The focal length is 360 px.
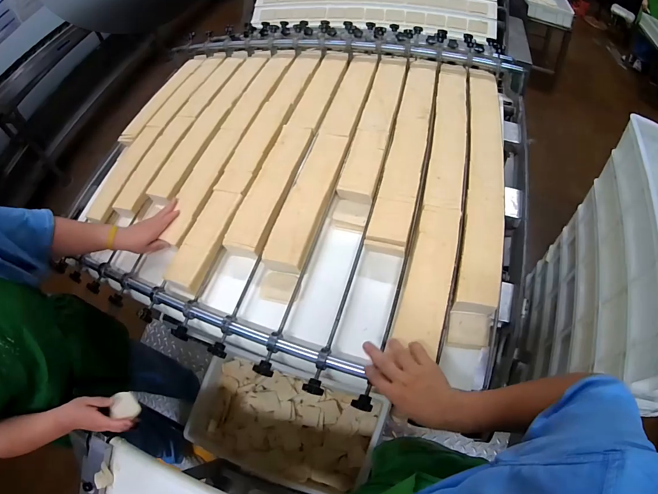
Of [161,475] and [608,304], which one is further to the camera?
[608,304]

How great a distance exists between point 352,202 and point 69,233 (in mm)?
710

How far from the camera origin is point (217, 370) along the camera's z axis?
1.262 m

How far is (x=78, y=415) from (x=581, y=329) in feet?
3.961

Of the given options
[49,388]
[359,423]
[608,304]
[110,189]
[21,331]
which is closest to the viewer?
[21,331]

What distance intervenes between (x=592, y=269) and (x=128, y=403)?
3.812ft

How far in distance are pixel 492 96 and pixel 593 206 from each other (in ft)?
1.513

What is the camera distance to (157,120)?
0.961m

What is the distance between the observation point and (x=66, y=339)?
656mm

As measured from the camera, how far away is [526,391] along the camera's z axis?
0.390 metres

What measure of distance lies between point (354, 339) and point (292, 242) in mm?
216

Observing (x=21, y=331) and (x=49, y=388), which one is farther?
(x=49, y=388)

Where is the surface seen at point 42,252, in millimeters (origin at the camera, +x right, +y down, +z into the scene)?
(-626, 17, 600)

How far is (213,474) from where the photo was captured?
44.62 inches

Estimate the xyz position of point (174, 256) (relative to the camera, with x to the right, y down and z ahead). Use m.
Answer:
(-0.330, 0.021, 0.713)

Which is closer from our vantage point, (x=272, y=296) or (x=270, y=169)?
(x=272, y=296)

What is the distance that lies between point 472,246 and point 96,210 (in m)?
0.927

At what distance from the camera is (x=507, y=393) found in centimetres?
39.4

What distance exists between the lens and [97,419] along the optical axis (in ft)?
1.681

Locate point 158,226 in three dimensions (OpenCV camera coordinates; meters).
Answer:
(-0.384, -0.044, 0.739)

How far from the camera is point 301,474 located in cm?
106.1

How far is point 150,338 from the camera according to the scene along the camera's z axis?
1.621 m

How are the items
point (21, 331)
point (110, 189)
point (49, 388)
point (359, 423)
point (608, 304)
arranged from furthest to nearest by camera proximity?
point (359, 423), point (110, 189), point (608, 304), point (49, 388), point (21, 331)
